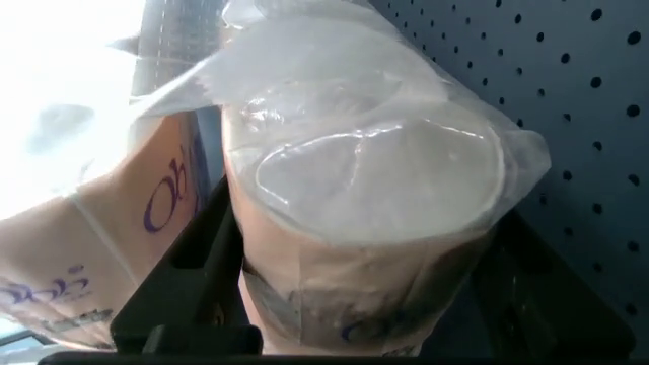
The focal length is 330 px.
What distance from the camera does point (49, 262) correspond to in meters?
0.103

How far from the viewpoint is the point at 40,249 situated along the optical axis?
9.8 centimetres

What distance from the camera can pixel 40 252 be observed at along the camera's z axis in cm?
9.9
